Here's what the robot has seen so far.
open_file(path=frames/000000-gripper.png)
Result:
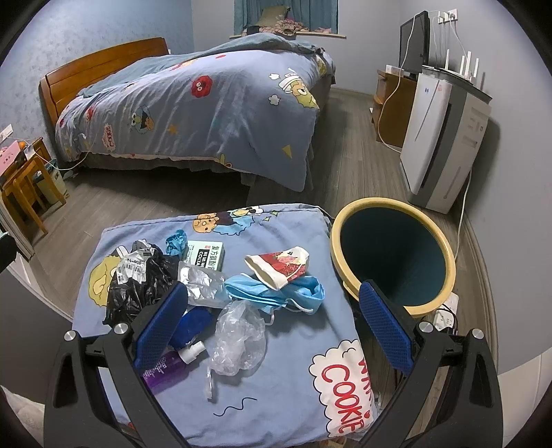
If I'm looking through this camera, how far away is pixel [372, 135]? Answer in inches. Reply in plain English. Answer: About 52.0 inches from the camera.
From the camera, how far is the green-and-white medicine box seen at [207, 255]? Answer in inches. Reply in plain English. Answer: Looks like 13.6 inches.
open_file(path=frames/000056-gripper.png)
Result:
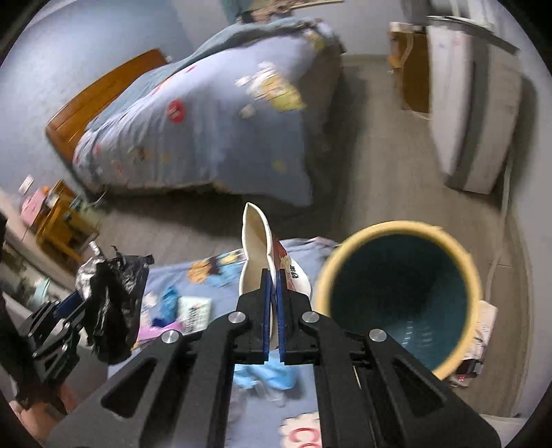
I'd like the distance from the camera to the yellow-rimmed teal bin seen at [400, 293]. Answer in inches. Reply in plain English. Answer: I'd say 15.7 inches.
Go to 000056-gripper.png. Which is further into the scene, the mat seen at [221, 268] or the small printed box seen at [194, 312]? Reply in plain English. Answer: The mat lies farther out.
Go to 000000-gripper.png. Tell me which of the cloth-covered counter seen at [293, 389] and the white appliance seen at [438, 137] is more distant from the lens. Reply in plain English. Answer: The farther one is the white appliance.
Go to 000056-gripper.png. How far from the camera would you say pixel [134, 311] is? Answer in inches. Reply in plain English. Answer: About 6.2 inches.
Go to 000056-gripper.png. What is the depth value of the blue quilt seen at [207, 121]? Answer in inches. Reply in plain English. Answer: About 18.3 inches from the camera.
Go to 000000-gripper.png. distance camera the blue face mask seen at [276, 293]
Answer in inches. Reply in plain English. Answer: 10.3 inches from the camera.
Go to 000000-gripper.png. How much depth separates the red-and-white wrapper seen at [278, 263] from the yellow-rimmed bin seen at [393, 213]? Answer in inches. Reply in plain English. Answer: Roughly 4.7 inches.
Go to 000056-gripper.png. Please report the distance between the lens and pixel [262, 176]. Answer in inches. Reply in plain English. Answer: I'd estimate 19.8 inches.
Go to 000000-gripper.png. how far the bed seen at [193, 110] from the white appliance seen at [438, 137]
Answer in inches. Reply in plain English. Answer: The distance is about 34.2 inches.
